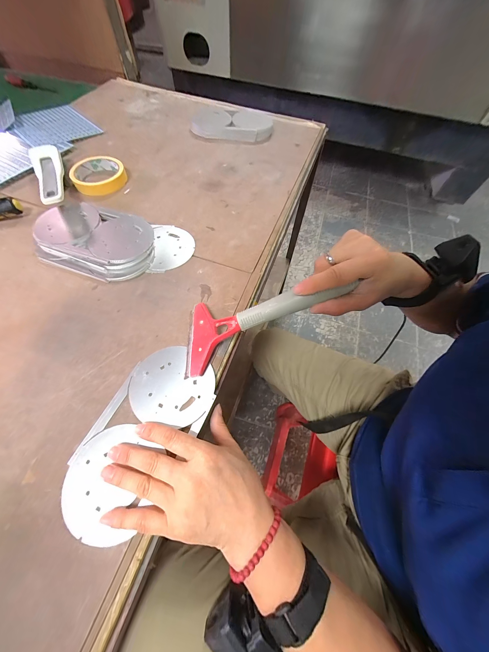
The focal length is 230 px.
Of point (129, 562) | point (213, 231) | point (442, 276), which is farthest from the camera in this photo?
point (213, 231)

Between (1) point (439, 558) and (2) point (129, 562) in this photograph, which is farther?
(2) point (129, 562)

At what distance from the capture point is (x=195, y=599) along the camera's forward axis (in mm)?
215

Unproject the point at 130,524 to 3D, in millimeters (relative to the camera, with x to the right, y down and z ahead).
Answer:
(-99, 171, 197)

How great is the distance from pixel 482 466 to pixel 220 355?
24.5cm

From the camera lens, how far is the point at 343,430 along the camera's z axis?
43.5 centimetres

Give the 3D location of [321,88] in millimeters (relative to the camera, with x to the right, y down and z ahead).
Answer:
(365, -1123, 1081)

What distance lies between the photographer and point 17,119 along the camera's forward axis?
1.700ft

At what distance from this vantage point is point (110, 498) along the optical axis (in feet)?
0.700

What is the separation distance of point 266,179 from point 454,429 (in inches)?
19.43

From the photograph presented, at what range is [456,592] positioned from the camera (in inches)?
6.00

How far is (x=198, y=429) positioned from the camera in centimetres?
24.3

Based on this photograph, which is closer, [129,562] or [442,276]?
[129,562]

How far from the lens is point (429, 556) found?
177 mm

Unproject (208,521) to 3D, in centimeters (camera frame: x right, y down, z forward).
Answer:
(-3.1, 16.8, 19.6)

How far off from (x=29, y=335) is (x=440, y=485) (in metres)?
0.460

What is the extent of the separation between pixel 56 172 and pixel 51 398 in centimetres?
39.9

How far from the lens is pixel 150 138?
533 mm

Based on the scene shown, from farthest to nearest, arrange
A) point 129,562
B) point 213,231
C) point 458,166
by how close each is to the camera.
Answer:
point 458,166, point 213,231, point 129,562

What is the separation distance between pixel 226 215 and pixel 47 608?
1.644 feet

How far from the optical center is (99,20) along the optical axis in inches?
25.34

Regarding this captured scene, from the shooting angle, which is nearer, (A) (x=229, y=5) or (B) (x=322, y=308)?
(B) (x=322, y=308)

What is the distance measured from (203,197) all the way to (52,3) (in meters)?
0.848
